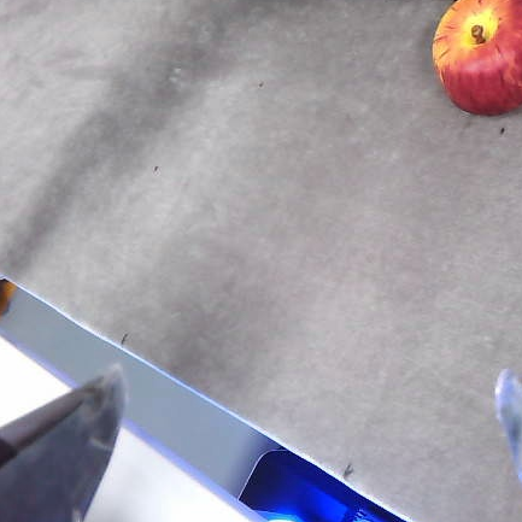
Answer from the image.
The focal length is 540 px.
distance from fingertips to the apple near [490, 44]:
27.7 cm
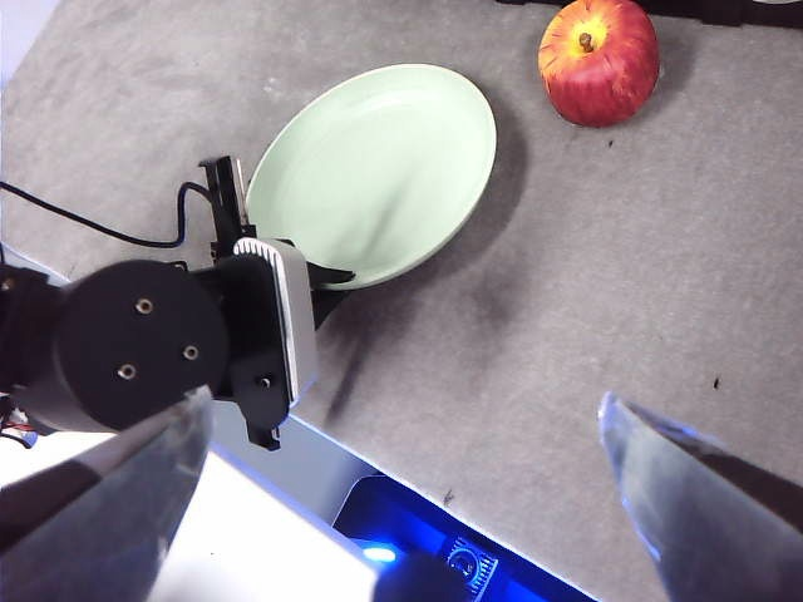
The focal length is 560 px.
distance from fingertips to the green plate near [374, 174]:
33.9 cm
